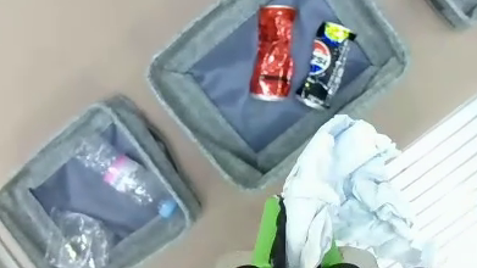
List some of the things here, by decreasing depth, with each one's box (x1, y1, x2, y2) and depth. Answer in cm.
1. clear plastic bottle: [74, 136, 167, 205], 59.5 cm
2. crushed red can: [250, 5, 296, 101], 57.5 cm
3. black pepsi can: [296, 22, 356, 110], 56.1 cm

